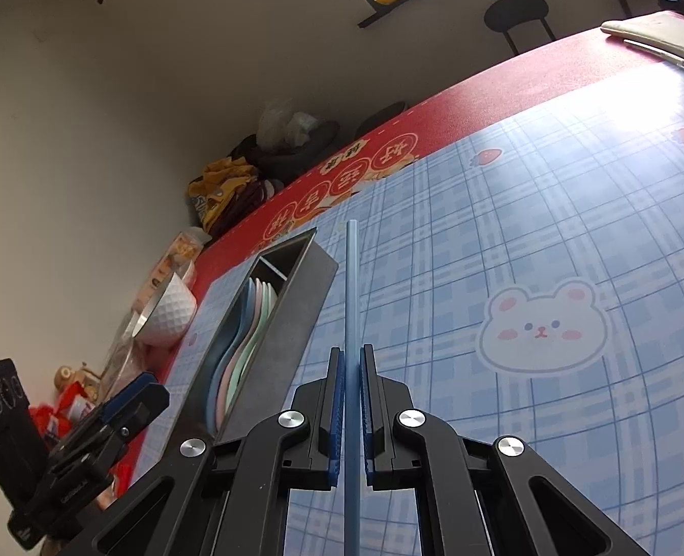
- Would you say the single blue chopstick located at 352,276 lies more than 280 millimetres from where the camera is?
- Nope.
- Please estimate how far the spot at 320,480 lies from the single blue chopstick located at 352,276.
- About 107 millimetres.
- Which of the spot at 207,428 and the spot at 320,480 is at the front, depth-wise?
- The spot at 320,480.
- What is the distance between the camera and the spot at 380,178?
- About 347 millimetres.
